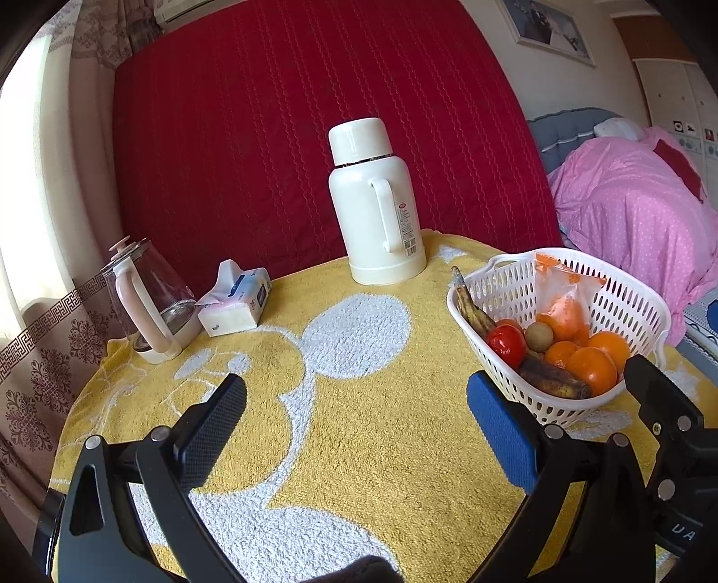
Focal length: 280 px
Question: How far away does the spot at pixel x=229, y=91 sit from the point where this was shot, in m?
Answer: 0.731 m

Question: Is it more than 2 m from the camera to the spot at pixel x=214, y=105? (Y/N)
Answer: N

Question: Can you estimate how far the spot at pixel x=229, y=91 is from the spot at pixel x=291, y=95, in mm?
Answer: 248 mm

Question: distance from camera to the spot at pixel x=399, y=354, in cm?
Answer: 26.6 cm

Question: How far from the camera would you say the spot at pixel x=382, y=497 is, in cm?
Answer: 14.5 cm

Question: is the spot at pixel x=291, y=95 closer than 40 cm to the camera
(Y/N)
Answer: N

